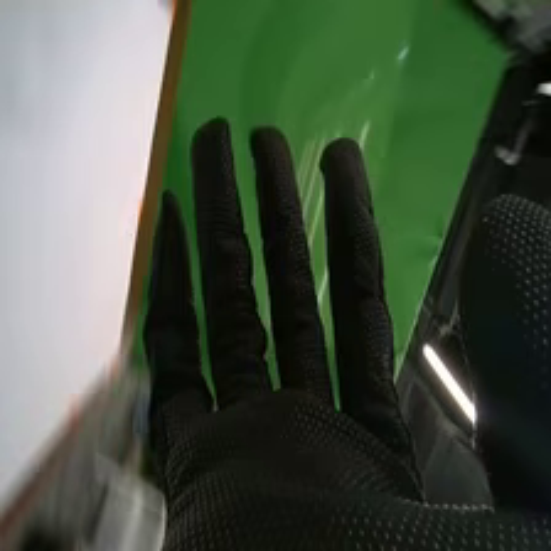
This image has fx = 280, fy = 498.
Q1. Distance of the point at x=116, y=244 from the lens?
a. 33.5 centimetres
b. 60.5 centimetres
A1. a

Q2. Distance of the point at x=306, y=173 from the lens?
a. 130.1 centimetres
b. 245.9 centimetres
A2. a

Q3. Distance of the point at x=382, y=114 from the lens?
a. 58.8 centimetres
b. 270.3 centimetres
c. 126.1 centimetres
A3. c

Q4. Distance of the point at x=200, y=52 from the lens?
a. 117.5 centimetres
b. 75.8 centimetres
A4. a

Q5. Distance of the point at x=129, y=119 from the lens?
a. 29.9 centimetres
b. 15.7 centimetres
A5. a

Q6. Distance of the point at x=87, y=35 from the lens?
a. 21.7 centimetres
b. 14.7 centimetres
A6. a

